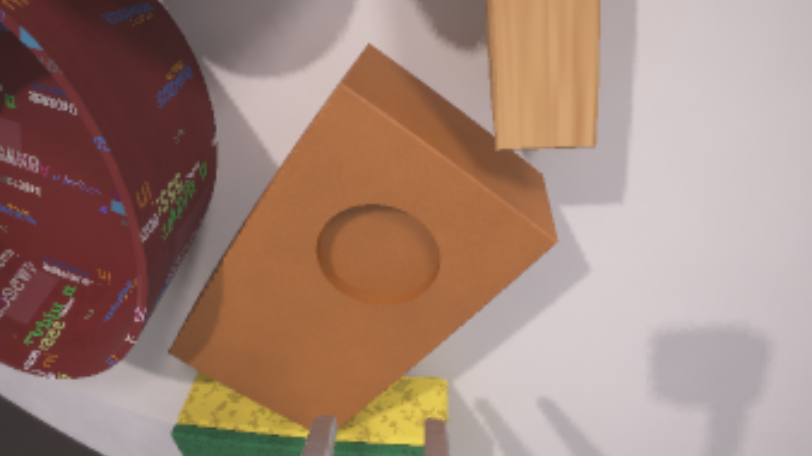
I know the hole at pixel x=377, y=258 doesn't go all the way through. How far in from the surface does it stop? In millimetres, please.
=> 4
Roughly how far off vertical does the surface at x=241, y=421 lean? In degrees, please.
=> 2
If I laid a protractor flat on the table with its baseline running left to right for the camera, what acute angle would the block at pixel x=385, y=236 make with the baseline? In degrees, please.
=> 54
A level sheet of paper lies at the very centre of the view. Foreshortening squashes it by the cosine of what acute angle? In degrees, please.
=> 34
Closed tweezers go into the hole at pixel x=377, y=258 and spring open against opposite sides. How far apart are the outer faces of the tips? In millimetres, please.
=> 30
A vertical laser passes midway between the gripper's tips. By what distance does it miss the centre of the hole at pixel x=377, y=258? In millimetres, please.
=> 19
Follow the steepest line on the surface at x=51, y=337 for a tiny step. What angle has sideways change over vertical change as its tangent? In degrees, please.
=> 1
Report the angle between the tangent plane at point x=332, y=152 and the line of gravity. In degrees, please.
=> 90
